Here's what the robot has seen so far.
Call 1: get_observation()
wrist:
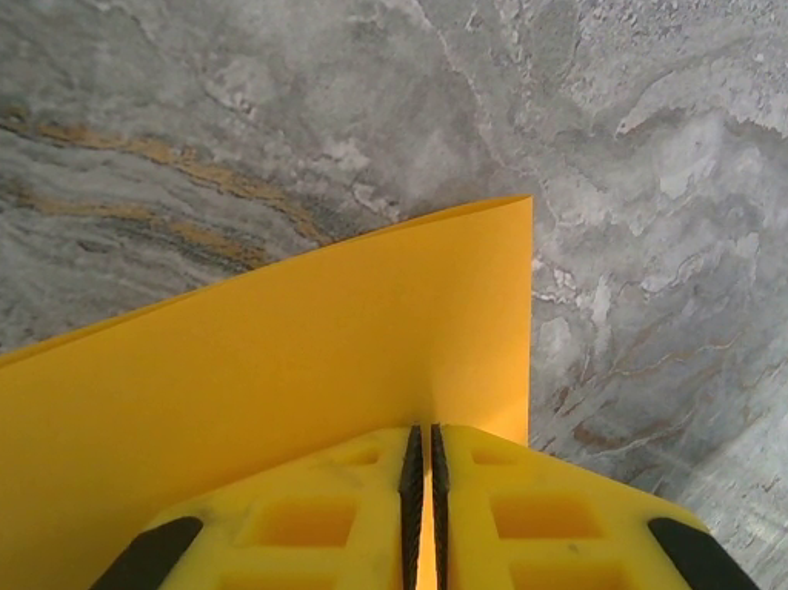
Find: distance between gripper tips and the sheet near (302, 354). 3 cm
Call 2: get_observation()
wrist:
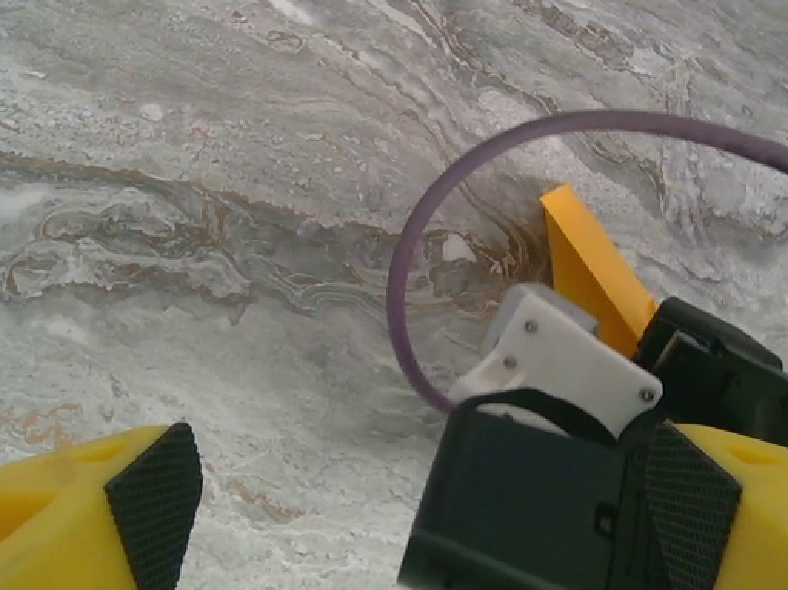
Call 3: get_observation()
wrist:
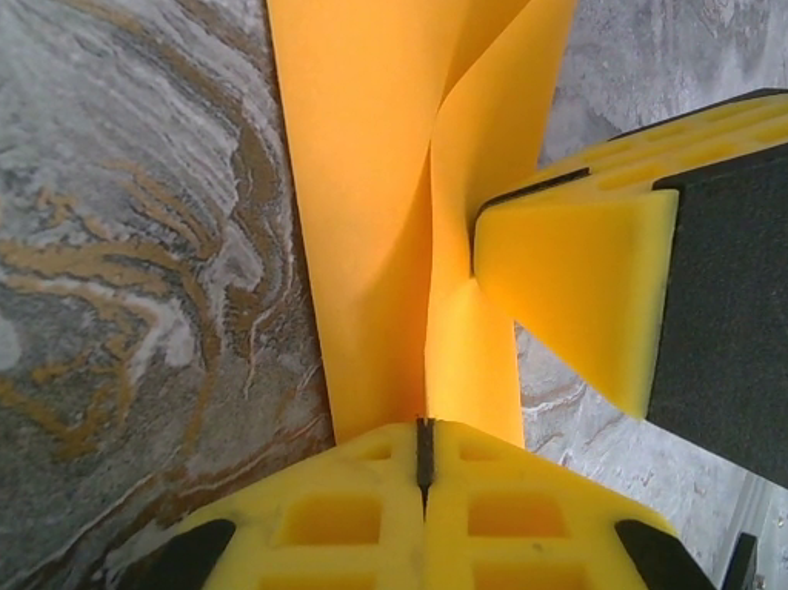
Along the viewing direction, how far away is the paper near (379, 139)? 9 cm
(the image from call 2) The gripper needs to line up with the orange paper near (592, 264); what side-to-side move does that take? right by 10 cm
